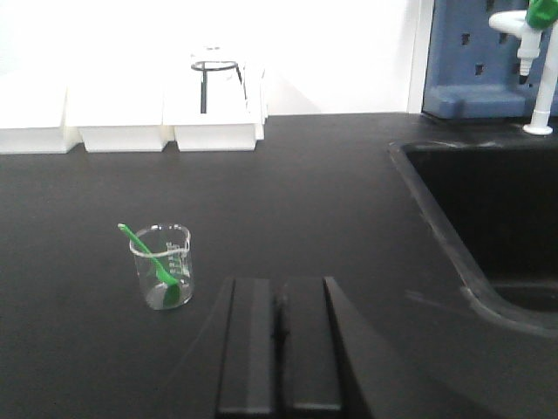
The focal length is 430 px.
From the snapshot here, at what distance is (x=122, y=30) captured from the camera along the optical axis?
0.85 meters

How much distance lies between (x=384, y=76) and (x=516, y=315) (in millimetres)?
614

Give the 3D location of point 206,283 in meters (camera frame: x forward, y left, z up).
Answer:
(0.403, 0.066, -0.082)

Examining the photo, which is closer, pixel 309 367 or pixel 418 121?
pixel 309 367

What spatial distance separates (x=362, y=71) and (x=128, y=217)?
1.831ft

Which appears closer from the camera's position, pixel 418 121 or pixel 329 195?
pixel 329 195

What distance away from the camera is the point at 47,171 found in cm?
67.0

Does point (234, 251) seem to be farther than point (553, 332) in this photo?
Yes

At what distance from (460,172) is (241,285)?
2.220 feet

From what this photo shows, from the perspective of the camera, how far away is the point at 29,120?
70.3cm

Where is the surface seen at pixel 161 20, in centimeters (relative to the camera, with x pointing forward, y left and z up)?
(83.7, 22.1, 33.8)

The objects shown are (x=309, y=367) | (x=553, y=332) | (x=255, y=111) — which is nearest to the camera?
(x=309, y=367)

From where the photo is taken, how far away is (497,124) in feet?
2.54

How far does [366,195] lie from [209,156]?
0.27 metres

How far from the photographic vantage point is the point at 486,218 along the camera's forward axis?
0.74 m

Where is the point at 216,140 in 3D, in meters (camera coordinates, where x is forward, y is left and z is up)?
(0.712, 0.100, 0.091)

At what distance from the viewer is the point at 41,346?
34.1 centimetres

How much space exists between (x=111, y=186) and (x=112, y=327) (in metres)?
0.30

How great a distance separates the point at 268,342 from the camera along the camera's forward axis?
0.303 ft

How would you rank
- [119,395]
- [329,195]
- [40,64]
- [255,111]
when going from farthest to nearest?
[40,64] > [255,111] > [329,195] > [119,395]

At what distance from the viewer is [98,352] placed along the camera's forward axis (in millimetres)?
333

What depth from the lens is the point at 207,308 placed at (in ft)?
1.23

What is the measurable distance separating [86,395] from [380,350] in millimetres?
282
